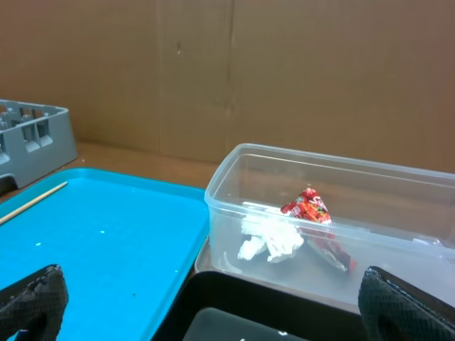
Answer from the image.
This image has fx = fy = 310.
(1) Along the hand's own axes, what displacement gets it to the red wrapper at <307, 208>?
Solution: right: 129 mm, down: 153 mm, forward: 289 mm
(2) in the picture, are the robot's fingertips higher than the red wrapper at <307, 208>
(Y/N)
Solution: N
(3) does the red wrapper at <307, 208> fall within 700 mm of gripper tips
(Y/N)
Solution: Y
